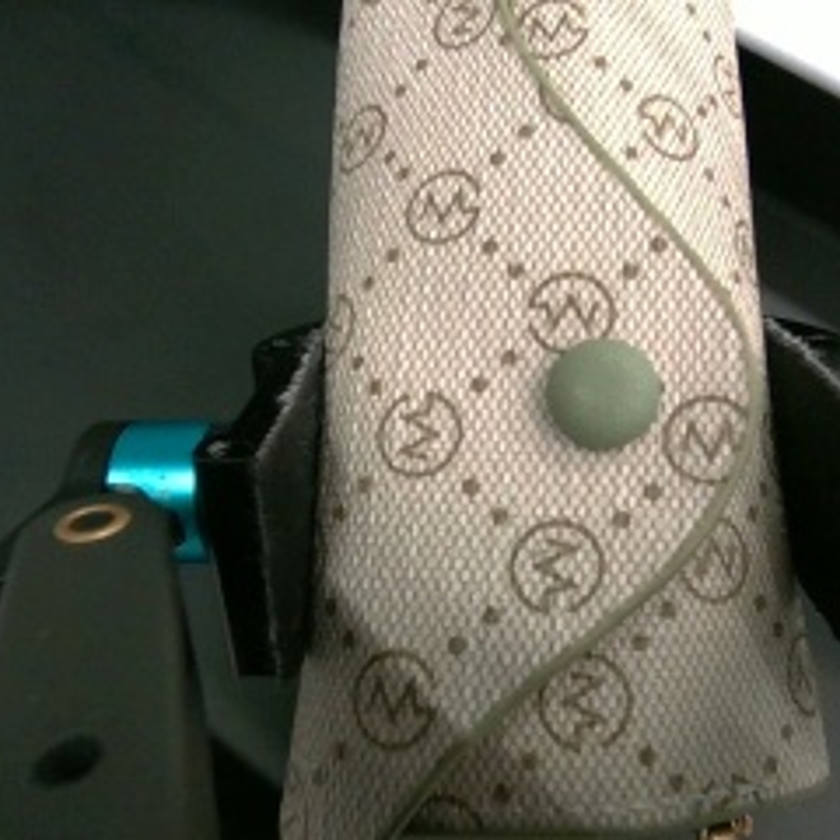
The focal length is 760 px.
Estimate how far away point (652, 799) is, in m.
0.070
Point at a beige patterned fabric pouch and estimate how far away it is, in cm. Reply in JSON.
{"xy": [558, 456], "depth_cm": 7.7}
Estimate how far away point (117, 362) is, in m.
0.130
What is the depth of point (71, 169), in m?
0.145
